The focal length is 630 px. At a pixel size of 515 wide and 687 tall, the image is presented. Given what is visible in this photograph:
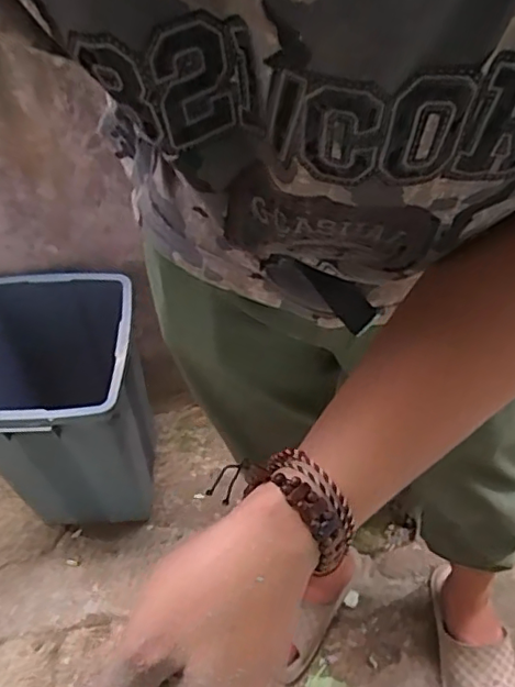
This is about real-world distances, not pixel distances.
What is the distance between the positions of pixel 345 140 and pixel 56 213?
2.600ft

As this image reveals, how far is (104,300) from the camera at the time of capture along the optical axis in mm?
1041

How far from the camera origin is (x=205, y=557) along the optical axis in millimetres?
231

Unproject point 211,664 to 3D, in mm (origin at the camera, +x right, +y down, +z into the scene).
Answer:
(-18, 121, 215)

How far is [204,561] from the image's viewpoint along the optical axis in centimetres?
23.1

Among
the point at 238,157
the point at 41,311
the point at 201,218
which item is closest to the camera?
the point at 238,157

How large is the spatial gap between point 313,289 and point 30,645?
845mm

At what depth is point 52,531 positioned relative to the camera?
110.4 centimetres

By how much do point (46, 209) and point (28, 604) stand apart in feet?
2.122

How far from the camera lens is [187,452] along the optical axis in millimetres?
1208

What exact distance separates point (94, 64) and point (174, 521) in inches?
37.67

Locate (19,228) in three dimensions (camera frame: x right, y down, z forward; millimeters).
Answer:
(-352, -157, 962)

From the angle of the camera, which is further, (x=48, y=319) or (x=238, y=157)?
(x=48, y=319)

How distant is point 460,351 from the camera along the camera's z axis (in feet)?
0.955

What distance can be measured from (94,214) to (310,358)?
1.637ft

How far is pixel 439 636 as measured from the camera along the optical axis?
3.014ft

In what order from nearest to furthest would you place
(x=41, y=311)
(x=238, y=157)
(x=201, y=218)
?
(x=238, y=157)
(x=201, y=218)
(x=41, y=311)

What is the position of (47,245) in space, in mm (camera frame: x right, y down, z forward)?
(-317, -135, 980)

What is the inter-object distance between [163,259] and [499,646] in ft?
2.480

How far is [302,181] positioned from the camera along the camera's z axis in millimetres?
266

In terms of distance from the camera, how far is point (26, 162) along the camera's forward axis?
35.14 inches
